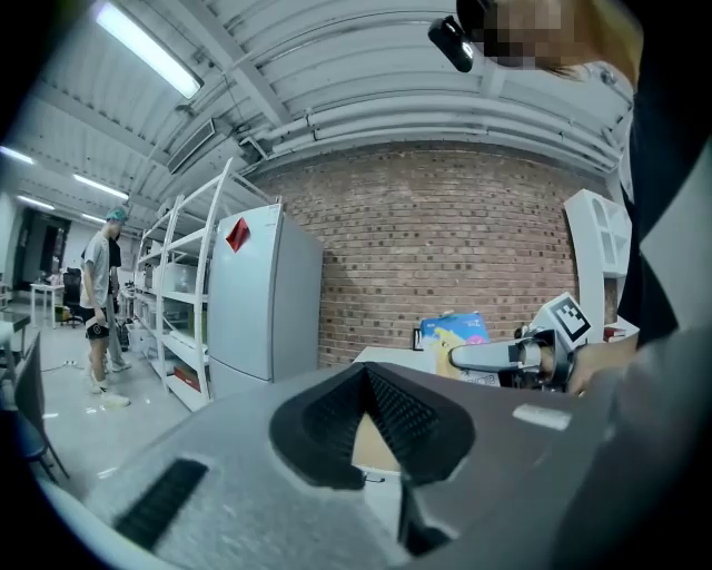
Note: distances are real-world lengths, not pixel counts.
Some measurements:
Operator: Any idea how far the point at (x=366, y=125) is from the point at (x=387, y=185)?
Robot: 580 millimeters
Operator: From this vantage point, how far off is the point at (x=366, y=125)?
Robot: 1131 millimeters
Operator: Which is the more faraway one, the point at (x=448, y=192) or the point at (x=488, y=374)?
Robot: the point at (x=448, y=192)
